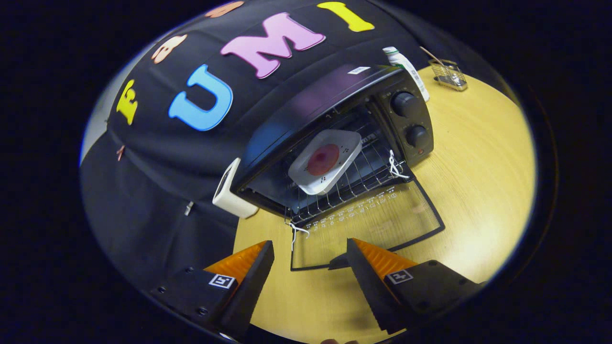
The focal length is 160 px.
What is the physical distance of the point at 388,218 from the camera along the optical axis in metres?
0.236

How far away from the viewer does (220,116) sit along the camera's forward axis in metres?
0.557

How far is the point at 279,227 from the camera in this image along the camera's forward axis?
1.341 feet

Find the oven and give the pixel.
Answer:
[334, 138]

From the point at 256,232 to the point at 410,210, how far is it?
46.0 centimetres

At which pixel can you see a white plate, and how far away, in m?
[325,162], 0.307 m

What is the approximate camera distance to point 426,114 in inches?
6.33

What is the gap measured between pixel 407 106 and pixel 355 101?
0.227 ft

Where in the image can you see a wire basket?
(449, 75)

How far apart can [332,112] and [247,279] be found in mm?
191

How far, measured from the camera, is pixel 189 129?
21.71 inches

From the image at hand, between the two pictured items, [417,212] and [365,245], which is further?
[417,212]

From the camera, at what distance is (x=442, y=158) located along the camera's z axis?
0.216 metres

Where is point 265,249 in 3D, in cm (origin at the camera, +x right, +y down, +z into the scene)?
(-3.9, 7.2, 12.1)

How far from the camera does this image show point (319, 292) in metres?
0.216

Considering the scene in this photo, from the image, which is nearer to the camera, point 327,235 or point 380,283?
point 380,283

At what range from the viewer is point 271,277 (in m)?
0.315

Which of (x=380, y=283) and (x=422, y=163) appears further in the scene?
(x=422, y=163)

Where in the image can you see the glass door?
(367, 224)

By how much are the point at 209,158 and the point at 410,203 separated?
2.712ft

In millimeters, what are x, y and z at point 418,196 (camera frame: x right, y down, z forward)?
(185, 36, 219)

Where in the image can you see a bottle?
(406,67)

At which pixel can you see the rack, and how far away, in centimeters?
[356, 179], 28.1 centimeters
